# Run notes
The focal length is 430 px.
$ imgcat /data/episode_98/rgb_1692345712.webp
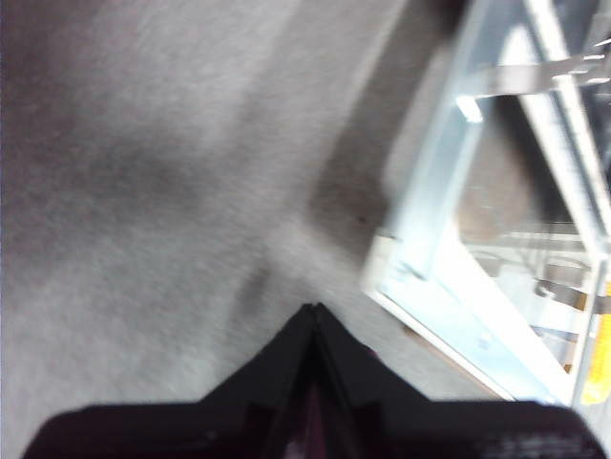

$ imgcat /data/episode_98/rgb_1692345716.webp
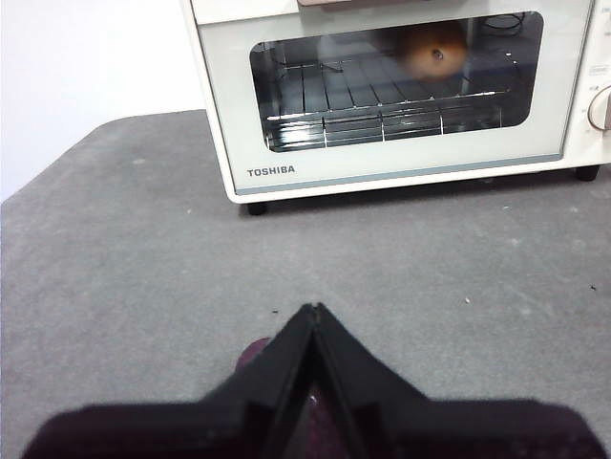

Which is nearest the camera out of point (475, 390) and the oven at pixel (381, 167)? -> Point (475, 390).
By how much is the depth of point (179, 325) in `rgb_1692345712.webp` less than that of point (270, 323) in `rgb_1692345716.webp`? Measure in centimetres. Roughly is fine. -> 15 centimetres.
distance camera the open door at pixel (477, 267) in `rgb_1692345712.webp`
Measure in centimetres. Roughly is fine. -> 19 centimetres.
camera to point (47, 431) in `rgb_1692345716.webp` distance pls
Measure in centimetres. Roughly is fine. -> 5 centimetres.
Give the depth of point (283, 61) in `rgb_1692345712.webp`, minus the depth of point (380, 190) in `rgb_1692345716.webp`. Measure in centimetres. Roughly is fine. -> -27 centimetres.
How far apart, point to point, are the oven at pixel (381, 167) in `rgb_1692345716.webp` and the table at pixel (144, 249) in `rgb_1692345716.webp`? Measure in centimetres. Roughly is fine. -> 23 centimetres.
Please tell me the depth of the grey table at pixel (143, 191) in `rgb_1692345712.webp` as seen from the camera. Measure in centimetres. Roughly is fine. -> 14 centimetres.
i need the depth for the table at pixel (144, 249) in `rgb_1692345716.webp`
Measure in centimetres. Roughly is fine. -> 40 centimetres.
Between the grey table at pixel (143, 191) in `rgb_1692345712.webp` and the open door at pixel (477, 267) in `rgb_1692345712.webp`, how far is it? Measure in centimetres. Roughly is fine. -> 14 centimetres.
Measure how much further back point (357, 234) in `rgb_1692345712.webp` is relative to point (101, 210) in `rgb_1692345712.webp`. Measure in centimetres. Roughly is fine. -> 8 centimetres.
